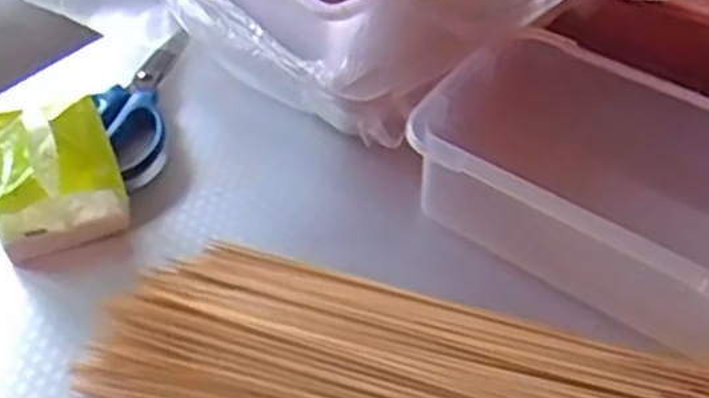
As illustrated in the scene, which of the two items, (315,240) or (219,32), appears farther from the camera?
(219,32)

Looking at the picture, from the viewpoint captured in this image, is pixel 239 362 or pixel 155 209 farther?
pixel 155 209

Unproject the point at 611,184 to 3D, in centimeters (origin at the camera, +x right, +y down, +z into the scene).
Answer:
(20.2, -1.2, 69.1)

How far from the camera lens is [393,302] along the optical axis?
0.568 meters

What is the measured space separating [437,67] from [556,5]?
150mm

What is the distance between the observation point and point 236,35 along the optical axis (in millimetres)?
683

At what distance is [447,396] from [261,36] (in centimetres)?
31.2

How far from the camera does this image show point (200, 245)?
60.1 cm

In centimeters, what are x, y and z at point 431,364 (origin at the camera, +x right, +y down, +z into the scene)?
(4.6, 10.1, 52.8)

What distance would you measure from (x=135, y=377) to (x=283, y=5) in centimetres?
31.6

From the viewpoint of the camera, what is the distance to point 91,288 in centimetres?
56.2

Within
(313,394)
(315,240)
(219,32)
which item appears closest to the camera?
(313,394)

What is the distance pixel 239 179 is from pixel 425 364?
0.219 m

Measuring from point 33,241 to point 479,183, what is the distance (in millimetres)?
300

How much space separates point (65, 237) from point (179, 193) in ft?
0.332

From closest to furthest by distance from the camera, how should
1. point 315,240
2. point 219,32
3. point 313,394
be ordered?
1. point 313,394
2. point 315,240
3. point 219,32

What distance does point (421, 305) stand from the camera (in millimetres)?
568

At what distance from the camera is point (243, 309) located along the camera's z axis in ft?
1.793

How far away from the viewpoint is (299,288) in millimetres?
570

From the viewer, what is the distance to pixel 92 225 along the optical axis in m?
0.573

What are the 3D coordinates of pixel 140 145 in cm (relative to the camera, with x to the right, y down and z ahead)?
(-16.9, -4.2, 66.1)

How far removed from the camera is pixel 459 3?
0.667 m
